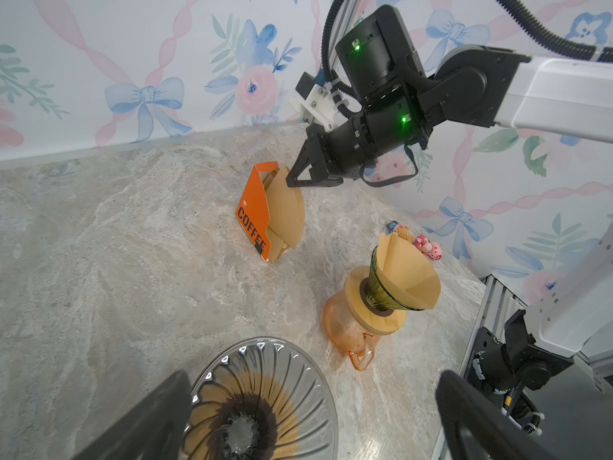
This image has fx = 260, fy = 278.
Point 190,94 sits 0.584 m from the camera.
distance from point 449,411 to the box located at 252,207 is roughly 0.412 m
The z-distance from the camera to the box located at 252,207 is 0.458 m.
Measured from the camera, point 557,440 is 0.439 m away.
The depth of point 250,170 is 0.612 m.
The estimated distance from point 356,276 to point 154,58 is 0.519 m.
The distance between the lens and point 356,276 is 0.383 m.
